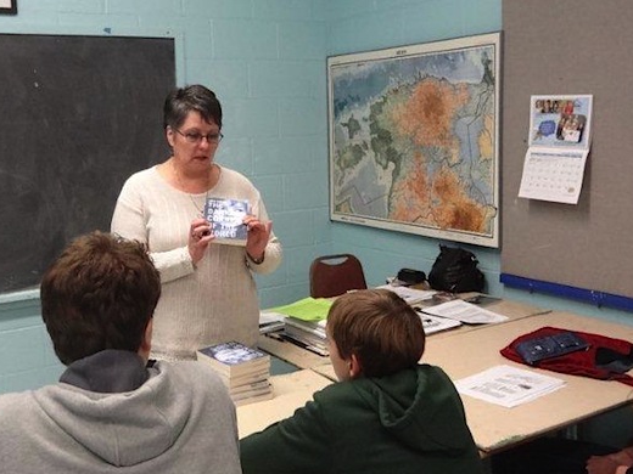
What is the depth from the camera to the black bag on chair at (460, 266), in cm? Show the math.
Edge pixels: (427, 277), (485, 277)
True size across the line of sight ≈ 26.2 cm
Size in pixels = 485 − 427 = 58 px
Focal length ≈ 780 px
Distance from the camera = focal length × true size ÷ size in pixels = 780 × 26.2 ÷ 58 = 352.3 cm
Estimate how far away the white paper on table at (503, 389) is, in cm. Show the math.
Edge pixels: (455, 381), (564, 385)
True size across the line of sight ≈ 33.1 cm
Size in pixels = √((564 − 455)² + (385 − 381)²) = 109 px
Distance from the camera = focal length × true size ÷ size in pixels = 780 × 33.1 ÷ 109 = 236.9 cm
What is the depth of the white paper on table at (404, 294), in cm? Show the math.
Edge pixels: (376, 288), (432, 298)
True size across the line of sight ≈ 25.0 cm
Size in pixels = √((432 − 376)² + (298 − 288)²) = 57 px
Distance from the camera = focal length × true size ÷ size in pixels = 780 × 25.0 ÷ 57 = 342.1 cm
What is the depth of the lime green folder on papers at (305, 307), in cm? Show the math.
Edge pixels: (269, 310), (327, 315)
True size across the line of sight ≈ 22.2 cm
Size in pixels = √((327 − 269)² + (315 − 310)²) = 58 px
Distance from the camera = focal length × true size ÷ size in pixels = 780 × 22.2 ÷ 58 = 298.6 cm
